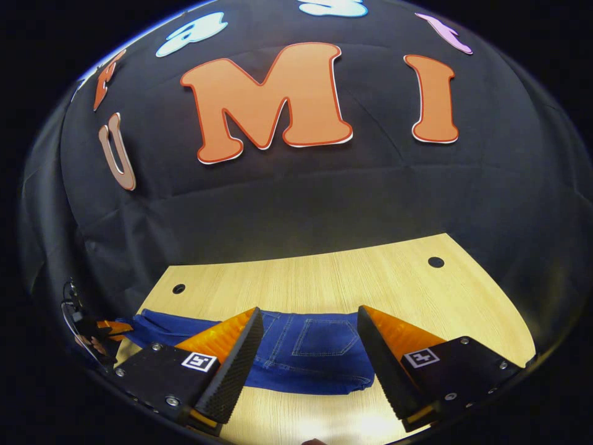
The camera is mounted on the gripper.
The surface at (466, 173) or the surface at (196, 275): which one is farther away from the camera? That would be the surface at (196, 275).
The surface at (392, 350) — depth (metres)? I'd say 0.075m.
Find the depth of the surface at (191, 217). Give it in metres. It's roughly 0.540m from the lens.
